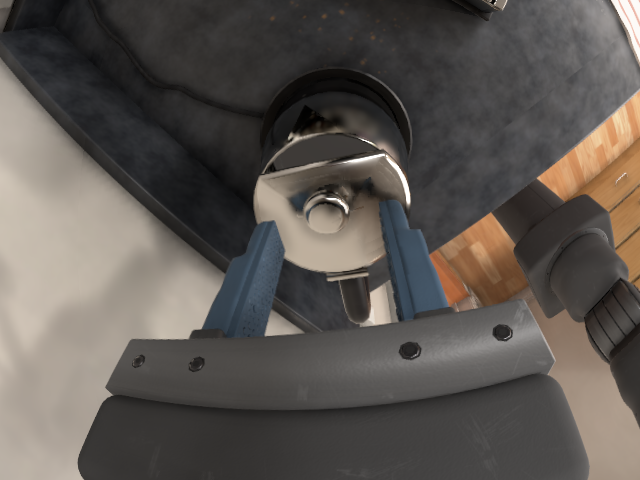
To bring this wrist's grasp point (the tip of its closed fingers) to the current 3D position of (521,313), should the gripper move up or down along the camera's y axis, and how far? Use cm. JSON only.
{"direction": "down", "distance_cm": 2.3}

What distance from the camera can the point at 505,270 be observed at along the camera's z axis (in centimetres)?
153.2

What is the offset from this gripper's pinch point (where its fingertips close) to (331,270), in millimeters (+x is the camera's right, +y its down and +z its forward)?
(3, 26, 49)

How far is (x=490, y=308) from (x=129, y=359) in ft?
0.315

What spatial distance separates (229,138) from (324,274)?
0.218 meters

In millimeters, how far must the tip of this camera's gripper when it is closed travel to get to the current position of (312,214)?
11

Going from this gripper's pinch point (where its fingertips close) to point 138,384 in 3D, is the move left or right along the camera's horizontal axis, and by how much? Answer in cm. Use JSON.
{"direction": "left", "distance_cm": 5.2}

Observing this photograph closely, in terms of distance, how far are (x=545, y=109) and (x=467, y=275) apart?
56.84 inches

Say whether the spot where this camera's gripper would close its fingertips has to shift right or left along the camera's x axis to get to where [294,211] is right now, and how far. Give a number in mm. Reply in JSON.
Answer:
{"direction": "left", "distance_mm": 19}

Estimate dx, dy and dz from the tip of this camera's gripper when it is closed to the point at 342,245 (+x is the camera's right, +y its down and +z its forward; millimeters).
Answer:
(9, 10, 33)

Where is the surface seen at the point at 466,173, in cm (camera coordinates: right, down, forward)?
(17.4, -7.9, 33.3)

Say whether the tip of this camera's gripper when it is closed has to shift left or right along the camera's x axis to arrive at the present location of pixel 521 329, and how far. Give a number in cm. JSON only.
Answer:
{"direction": "right", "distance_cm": 3.9}

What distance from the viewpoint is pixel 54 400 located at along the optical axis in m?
0.118

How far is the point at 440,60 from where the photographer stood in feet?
0.873

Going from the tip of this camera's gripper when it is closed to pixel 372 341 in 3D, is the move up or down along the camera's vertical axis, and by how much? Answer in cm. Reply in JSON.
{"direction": "down", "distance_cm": 2.8}

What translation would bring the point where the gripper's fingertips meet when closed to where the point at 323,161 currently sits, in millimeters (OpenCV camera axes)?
(-3, -37, 11)

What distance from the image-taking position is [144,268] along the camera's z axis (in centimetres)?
23.1

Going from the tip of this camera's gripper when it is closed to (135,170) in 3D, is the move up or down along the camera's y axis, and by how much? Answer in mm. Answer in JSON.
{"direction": "up", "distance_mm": 61}

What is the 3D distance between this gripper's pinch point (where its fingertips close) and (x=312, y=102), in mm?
104

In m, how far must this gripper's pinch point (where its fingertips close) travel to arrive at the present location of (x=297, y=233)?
0.035
